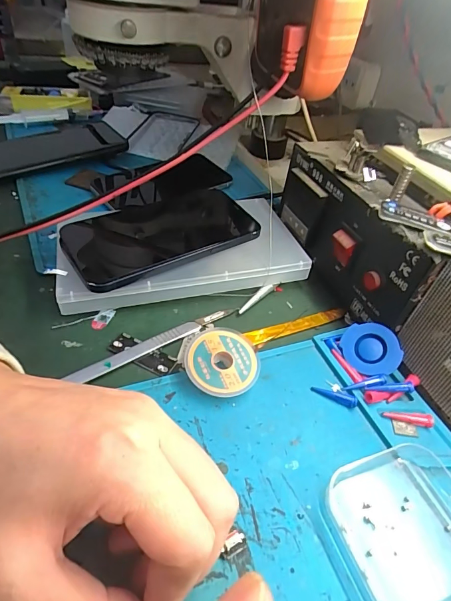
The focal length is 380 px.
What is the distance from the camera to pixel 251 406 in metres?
0.224

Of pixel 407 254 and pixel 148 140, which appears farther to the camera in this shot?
pixel 148 140

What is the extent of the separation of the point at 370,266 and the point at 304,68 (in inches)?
5.15

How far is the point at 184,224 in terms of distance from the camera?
467 mm

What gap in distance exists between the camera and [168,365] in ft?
0.792

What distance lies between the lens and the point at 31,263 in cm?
30.1

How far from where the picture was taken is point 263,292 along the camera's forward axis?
0.298 meters

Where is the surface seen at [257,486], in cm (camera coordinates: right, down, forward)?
(1.6, 9.4, 19.2)

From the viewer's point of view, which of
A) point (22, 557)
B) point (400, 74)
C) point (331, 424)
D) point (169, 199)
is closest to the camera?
point (22, 557)

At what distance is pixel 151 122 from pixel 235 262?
304 mm

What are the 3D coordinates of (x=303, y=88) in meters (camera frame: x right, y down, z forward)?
(0.050, -0.136, 0.241)

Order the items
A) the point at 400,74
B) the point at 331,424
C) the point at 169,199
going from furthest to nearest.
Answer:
the point at 400,74 > the point at 169,199 > the point at 331,424

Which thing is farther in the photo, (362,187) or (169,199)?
(169,199)

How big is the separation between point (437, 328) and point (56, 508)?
22.1cm

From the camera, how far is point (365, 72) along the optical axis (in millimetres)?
567

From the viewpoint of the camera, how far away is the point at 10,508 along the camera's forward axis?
0.119 m

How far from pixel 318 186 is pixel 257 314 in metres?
0.107

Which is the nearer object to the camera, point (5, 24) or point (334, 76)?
point (334, 76)

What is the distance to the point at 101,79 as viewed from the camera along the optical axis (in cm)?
51.5

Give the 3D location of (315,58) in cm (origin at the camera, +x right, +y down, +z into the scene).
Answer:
(5.4, -14.5, 22.7)

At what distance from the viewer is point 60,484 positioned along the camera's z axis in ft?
0.396

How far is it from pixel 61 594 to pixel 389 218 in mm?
234

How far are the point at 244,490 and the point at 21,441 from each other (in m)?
0.111
